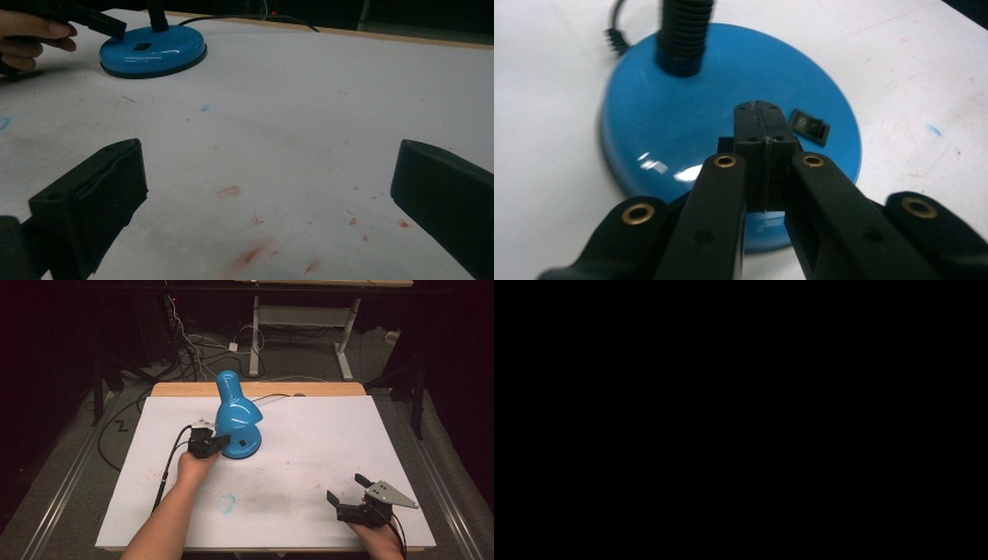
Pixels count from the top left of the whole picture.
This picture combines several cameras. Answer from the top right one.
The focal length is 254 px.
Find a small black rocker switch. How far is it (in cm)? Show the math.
Pixel: (810, 125)
Opposite edges: (790, 119), (827, 135)
Apparent size = sqrt((827 - 790)^2 + (135 - 119)^2) = 40 px
True size ≈ 2.1 cm
Distance from the camera = focal length * true size / apparent size = 254 * 2.1 / 40 = 13.3 cm
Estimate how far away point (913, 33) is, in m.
0.30
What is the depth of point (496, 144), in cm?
10.9
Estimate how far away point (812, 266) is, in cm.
6.5
